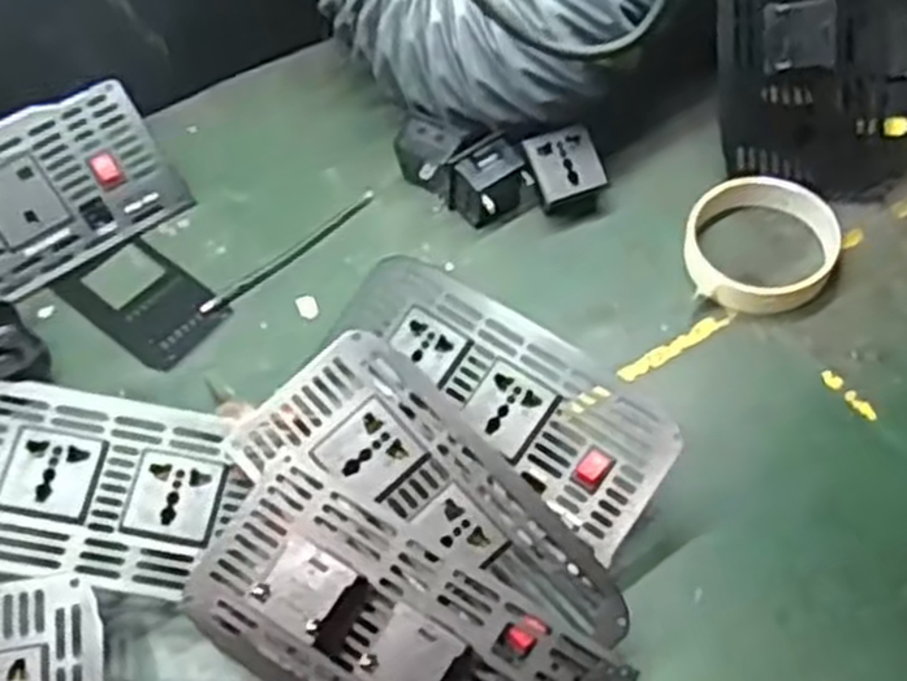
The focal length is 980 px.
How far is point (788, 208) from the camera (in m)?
0.537
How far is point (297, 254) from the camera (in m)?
0.563
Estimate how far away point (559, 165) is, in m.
0.559
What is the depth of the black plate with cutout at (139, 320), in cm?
55.3
